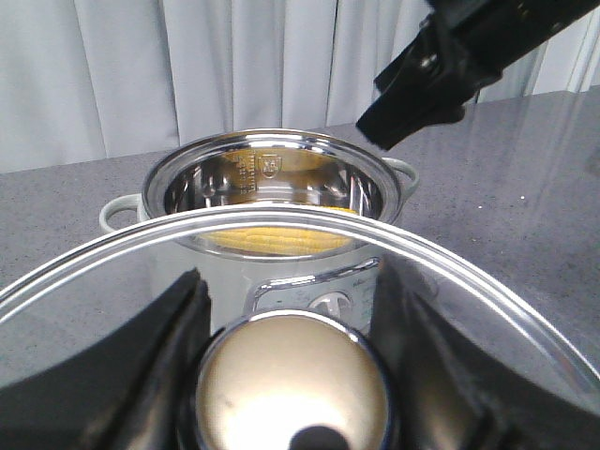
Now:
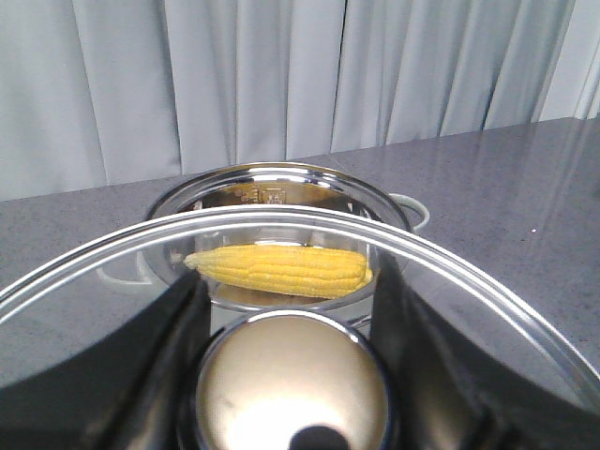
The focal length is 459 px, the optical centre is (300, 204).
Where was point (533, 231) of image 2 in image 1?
[522, 198]
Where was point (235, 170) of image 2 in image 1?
[232, 136]
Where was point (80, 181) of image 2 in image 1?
[80, 153]
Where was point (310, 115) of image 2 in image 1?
[306, 88]
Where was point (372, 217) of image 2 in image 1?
[364, 180]
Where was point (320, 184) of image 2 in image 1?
[313, 149]
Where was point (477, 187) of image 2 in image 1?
[469, 158]
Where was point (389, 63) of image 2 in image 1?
[383, 35]
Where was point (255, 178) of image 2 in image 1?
[252, 144]
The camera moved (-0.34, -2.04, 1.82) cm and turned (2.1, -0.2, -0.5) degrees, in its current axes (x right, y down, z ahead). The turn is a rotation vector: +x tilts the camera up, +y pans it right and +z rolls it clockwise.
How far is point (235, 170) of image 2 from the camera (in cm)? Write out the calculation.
In image 1: (232, 136)
Lens distortion: small
Corrected for the turn = (232, 136) rotated by (-2.1, 0.2, 0.5) degrees = (234, 153)
Disparity in y = 153 - 170 = -17 px
Pixels from centre = 153 - 204 = -51 px
Depth = (focal length * move down - pixels from centre * move ahead) / disparity = (459 * (-2.04) - (-51) * 1.82) / (-17) = (-936.36 - (-92.82)) / (-17) = -843.54 / (-17) = 49.6 cm
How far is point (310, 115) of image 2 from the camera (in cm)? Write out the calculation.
In image 1: (306, 88)
Lens distortion: small
Corrected for the turn = (306, 88) rotated by (-2.1, 0.2, 0.5) degrees = (308, 106)
Disparity in y = 106 - 115 = -9 px, too small to triangulate
Depth: about 82.2 cm
